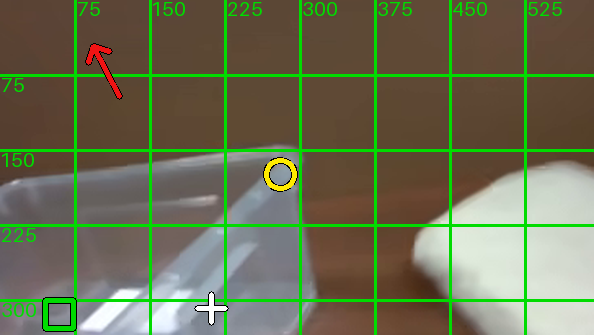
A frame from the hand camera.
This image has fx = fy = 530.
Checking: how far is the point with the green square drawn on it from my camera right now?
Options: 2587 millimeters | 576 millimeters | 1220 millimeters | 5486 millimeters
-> 576 millimeters
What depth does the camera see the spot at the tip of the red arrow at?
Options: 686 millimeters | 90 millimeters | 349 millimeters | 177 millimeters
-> 686 millimeters
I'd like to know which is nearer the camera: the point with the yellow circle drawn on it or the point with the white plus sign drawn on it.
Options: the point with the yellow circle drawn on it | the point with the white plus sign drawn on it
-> the point with the white plus sign drawn on it
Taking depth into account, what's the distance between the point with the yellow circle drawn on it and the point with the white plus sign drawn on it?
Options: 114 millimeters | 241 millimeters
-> 114 millimeters
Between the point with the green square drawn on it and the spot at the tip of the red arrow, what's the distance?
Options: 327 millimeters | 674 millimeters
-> 327 millimeters
